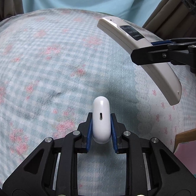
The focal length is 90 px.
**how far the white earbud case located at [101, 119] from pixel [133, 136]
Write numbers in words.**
Four centimetres.

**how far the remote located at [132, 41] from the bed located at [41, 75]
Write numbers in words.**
Sixteen centimetres.

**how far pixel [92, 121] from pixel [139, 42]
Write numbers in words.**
Eleven centimetres.

